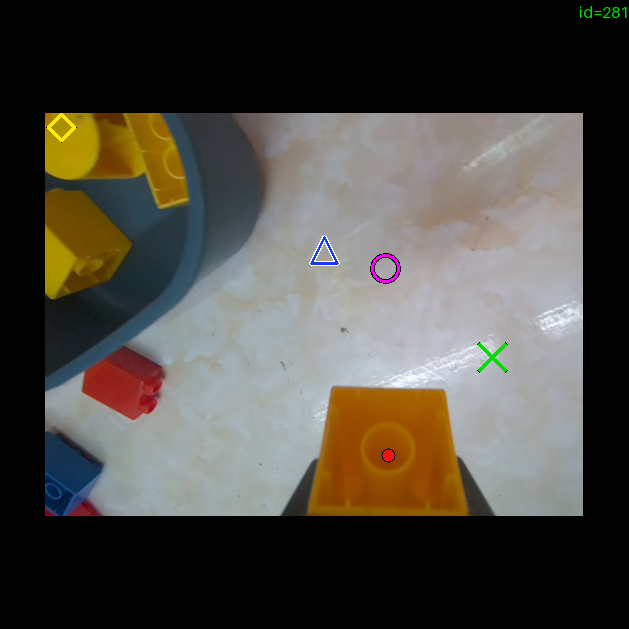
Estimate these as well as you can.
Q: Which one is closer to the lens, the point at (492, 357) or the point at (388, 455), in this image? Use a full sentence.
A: Comparing the point at (492, 357) and the point at (388, 455), the smaller distance from the camera belongs to the point at (388, 455).
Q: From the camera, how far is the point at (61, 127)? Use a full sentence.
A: From the lens, the point at (61, 127) is about 16.3 centimetres away.
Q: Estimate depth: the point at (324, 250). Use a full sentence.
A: From the viewpoint of this photo, the point at (324, 250) is 17.8 centimetres away.
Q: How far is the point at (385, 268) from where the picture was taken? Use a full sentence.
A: Looking through the camera, the point at (385, 268) is about 16.9 centimetres away.
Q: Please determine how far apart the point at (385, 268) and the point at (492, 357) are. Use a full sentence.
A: The distance of the point at (385, 268) from the point at (492, 357) is about 7.2 centimetres.
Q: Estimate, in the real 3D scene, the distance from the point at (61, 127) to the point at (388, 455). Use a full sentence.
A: The point at (388, 455) lies at a distance from the point at (61, 127) of about 18.2 centimetres.
